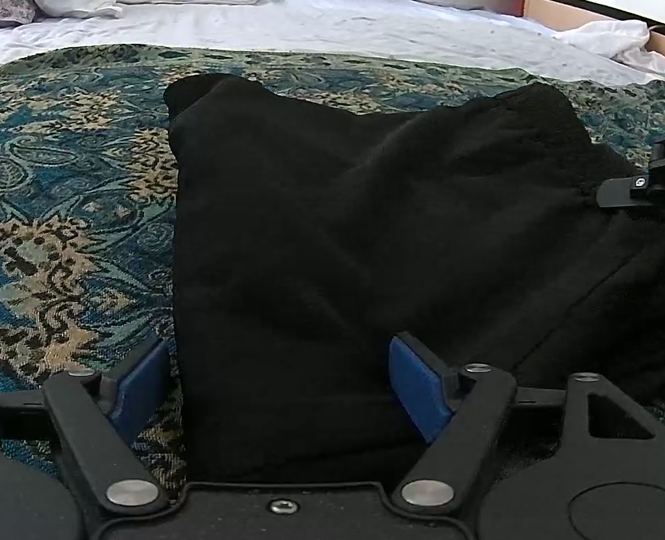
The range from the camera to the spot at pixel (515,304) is 6.6 inches.
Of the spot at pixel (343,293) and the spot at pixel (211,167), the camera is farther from the spot at pixel (211,167).
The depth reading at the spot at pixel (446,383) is 4.0 inches.
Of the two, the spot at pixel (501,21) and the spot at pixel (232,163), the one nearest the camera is the spot at pixel (232,163).
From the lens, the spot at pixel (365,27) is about 34.9 inches away.
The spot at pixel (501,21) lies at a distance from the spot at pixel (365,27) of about 25.0 inches.
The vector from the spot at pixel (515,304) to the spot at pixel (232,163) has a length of 4.7 inches.
